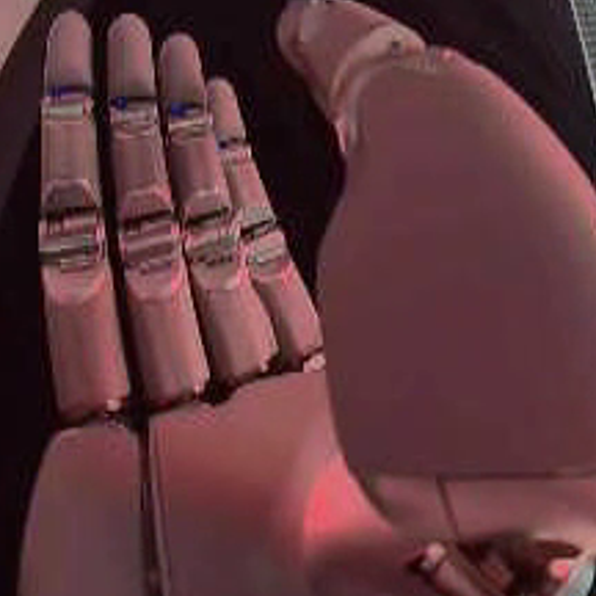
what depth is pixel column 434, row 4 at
about 0.902 m
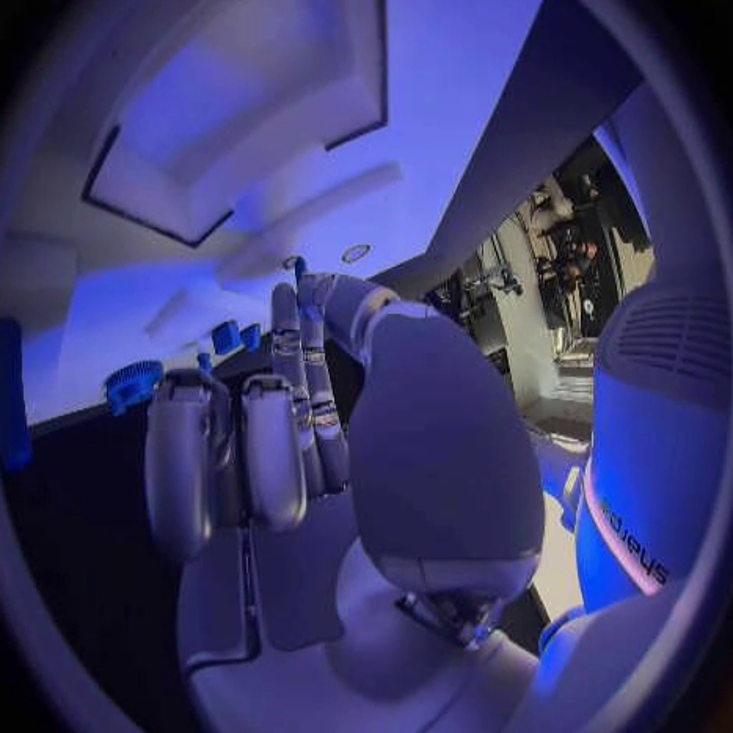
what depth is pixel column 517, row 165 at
about 0.115 m
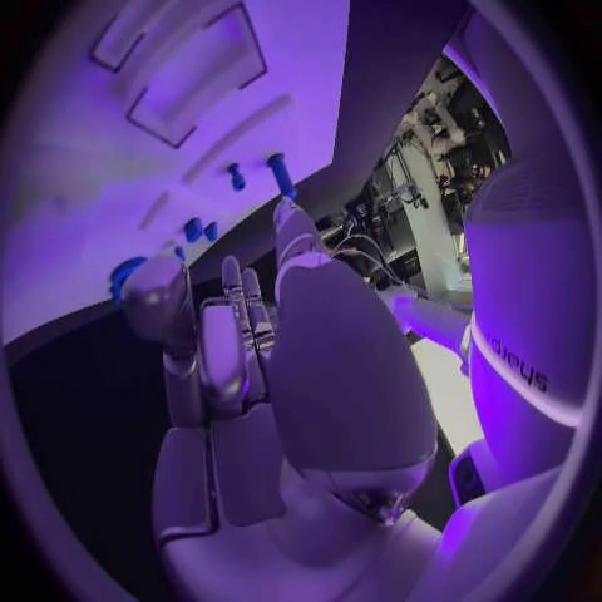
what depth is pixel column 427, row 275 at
about 2.370 m
